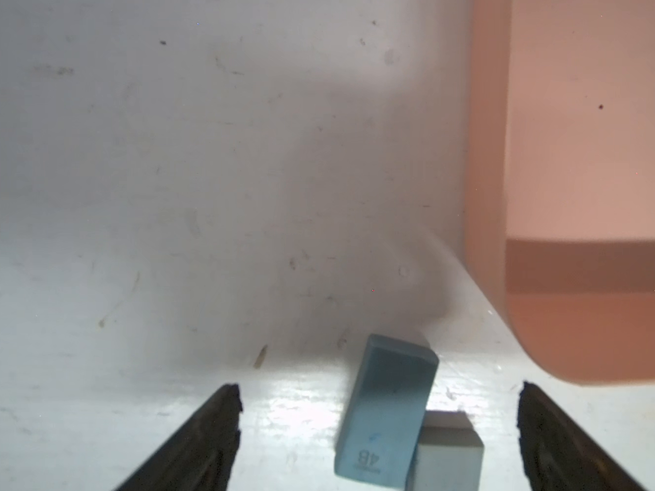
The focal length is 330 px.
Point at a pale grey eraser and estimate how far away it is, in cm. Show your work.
Pixel: (443, 471)
Edge pixels: (411, 468), (479, 476)
Span in the image = √((479 − 411)² + (476 − 468)²) = 68 px
True span ≈ 2.6 cm
Distance = focal length × true span ÷ span in the image = 330 × 2.6 ÷ 68 = 12.6 cm
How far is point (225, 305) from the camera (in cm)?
11.2
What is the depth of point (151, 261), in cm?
10.9
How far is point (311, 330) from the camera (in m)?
0.117
